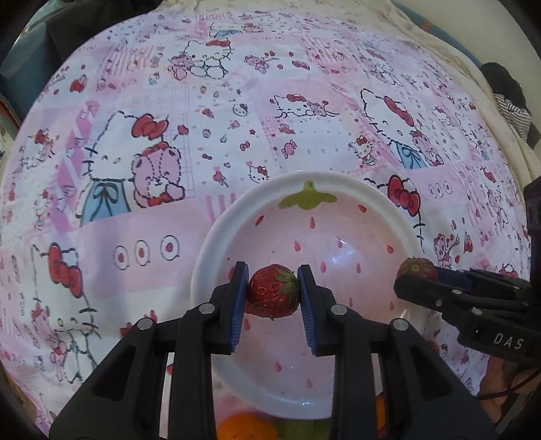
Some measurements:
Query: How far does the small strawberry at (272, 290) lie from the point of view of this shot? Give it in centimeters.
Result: Estimated at 9.9 cm.
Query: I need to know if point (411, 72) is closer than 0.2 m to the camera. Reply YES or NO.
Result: NO
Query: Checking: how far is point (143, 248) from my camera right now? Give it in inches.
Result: The depth is 5.1 in.
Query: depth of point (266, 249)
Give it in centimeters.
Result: Roughly 15.8 cm.
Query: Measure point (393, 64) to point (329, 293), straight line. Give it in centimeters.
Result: About 50.8 cm, straight-line.
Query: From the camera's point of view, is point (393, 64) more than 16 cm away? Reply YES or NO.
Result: YES
